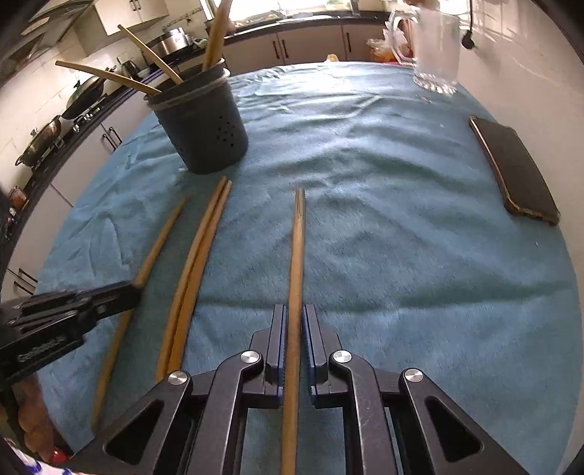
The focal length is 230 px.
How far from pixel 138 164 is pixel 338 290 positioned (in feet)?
1.10

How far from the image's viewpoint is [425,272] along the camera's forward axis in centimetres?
12.5

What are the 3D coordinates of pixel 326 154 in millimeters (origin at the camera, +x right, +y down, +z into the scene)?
(31, -76, 201)

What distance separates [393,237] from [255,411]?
0.443ft

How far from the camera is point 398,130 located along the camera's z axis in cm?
20.8

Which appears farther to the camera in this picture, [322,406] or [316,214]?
[316,214]

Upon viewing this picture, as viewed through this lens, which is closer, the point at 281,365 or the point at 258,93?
the point at 281,365

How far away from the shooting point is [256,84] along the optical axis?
36.4cm

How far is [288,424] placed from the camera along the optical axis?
0.290 ft

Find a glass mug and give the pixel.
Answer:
[435,45]

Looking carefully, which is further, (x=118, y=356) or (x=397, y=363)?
(x=118, y=356)

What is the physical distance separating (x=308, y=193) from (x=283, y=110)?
0.538 ft

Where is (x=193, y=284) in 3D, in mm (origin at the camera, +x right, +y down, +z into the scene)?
(-67, 31, 145)

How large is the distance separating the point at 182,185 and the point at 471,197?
273 mm

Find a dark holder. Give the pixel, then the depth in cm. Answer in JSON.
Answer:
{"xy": [203, 129], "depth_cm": 18.0}

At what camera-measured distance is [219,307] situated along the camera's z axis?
138mm

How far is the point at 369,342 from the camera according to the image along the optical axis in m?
0.11

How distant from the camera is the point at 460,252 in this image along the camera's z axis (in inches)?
4.96

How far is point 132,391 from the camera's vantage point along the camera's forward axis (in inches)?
4.27

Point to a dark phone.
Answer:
[518, 170]
